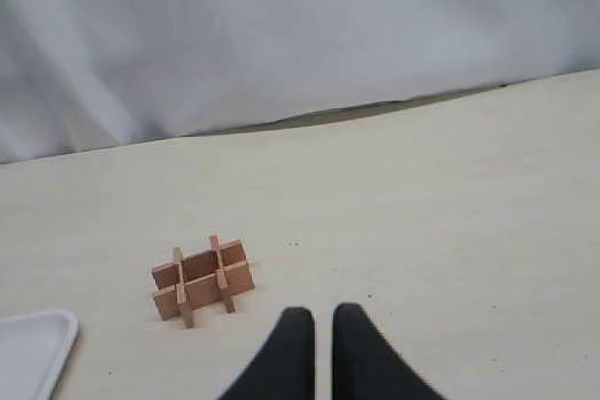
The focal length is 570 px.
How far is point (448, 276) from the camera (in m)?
0.404
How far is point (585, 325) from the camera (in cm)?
34.3
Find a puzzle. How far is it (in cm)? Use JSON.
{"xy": [208, 277], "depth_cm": 43.1}
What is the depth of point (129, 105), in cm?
68.7
